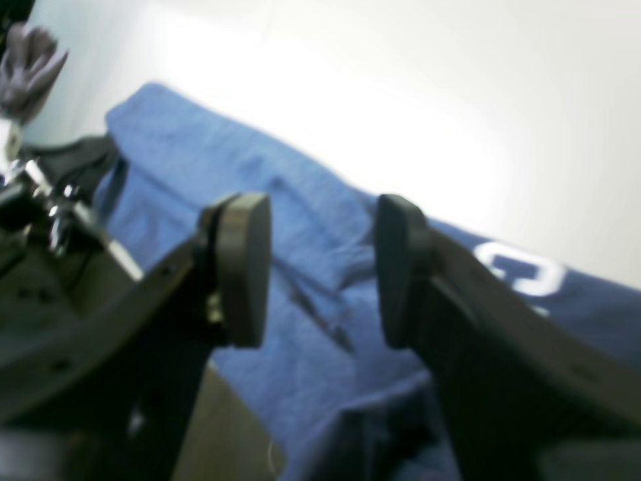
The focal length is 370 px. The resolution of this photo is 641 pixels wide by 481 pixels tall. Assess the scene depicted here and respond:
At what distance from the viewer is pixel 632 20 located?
179 mm

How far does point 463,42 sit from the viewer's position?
0.23 meters

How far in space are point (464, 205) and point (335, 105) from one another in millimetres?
131

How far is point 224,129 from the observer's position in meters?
0.36

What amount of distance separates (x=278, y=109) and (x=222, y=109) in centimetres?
8.1

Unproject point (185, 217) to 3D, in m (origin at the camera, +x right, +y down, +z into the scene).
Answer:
(-0.135, -0.023, 0.364)

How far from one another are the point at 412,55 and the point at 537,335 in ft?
0.78

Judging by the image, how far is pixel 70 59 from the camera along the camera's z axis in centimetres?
68.5

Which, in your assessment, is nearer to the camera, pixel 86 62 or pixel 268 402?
pixel 268 402

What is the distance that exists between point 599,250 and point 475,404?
5.60 inches

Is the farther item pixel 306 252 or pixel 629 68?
pixel 306 252

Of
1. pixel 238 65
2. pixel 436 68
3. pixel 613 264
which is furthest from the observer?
pixel 238 65

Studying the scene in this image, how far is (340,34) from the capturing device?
0.956 feet

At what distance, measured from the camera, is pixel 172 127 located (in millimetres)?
416

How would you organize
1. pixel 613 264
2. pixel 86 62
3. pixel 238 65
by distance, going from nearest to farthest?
pixel 613 264 → pixel 238 65 → pixel 86 62

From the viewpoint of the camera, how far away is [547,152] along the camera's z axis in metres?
0.19

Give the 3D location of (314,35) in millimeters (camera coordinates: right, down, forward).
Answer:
(-5, -173, 309)

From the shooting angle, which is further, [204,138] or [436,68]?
[204,138]

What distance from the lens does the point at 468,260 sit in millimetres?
82

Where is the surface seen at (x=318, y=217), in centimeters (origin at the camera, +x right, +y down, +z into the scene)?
(-0.1, -1.6, 26.3)

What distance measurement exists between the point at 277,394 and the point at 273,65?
27.8cm

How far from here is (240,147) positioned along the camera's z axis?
33.5 centimetres

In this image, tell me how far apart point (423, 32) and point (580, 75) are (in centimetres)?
10.4
